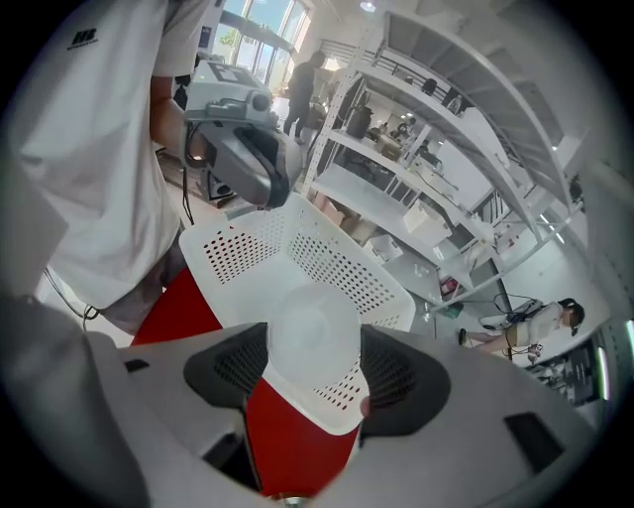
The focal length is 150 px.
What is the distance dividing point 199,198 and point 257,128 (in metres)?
1.997

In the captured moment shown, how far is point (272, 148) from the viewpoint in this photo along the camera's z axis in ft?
0.443

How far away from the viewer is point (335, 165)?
56.27 inches

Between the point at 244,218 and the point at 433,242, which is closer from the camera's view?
the point at 244,218

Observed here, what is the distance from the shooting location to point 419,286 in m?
1.579

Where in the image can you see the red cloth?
[288, 437]

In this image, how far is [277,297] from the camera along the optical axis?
39.7 cm

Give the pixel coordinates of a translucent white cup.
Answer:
[311, 341]

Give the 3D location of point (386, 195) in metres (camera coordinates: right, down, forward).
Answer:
(0.760, -0.578, 1.417)

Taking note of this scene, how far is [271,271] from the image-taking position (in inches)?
17.03

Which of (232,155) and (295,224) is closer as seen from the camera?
(232,155)

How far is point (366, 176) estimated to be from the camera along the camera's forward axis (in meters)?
2.898

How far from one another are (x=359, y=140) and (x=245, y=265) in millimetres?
1026

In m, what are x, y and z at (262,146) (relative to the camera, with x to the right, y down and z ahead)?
(-0.056, -0.113, 0.137)

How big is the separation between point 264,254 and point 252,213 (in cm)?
15.7

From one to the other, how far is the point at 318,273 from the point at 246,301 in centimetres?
21.0

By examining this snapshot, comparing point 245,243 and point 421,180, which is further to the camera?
point 421,180

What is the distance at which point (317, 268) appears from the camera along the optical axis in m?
0.414

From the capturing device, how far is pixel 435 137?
14.003ft
